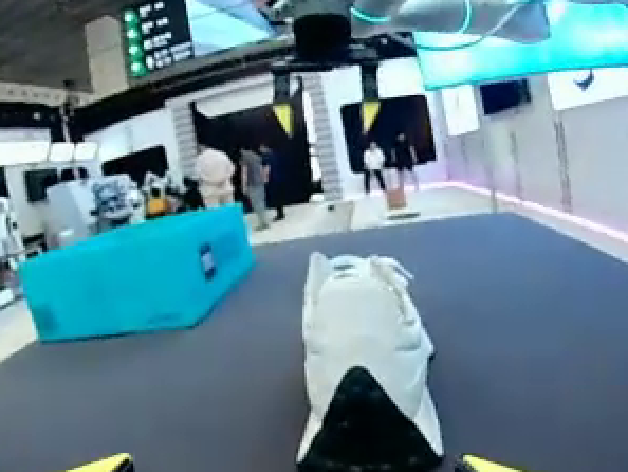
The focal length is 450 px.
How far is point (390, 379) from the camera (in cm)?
23.7
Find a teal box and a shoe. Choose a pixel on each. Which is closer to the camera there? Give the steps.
Teal box: pixel (155, 274), depth ≈ 59.4 cm
Shoe: pixel (371, 430), depth ≈ 24.3 cm
Compare the depths: 24.3 < 59.4
Answer: shoe
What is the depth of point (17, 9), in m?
4.97
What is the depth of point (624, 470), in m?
0.20
